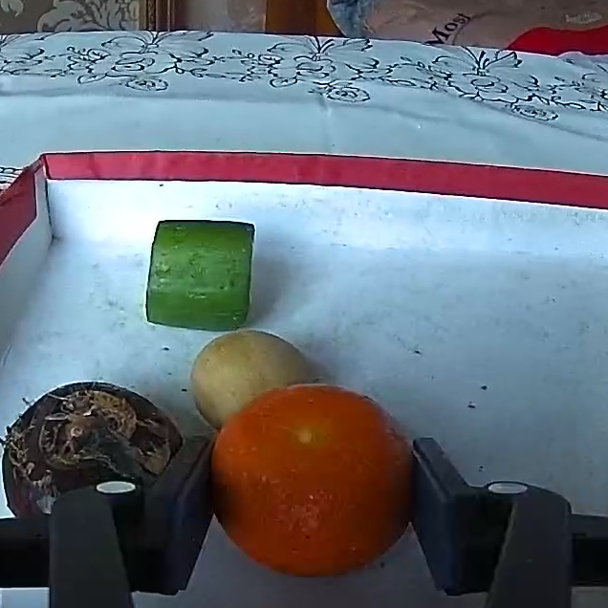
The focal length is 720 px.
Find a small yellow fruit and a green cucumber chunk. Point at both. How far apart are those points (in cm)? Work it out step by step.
Small yellow fruit: at (240, 364), depth ≈ 17.3 cm
Green cucumber chunk: at (203, 261), depth ≈ 20.2 cm
Offset across the image ≈ 2.9 cm
Depth offset = 20.2 − 17.3 = 2.9 cm
Total distance = √(offset across the image² + depth offset²) = √(2.9² + 2.9²) = 4.1 cm
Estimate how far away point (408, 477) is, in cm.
13.4
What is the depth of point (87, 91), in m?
0.396
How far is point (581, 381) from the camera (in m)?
0.210
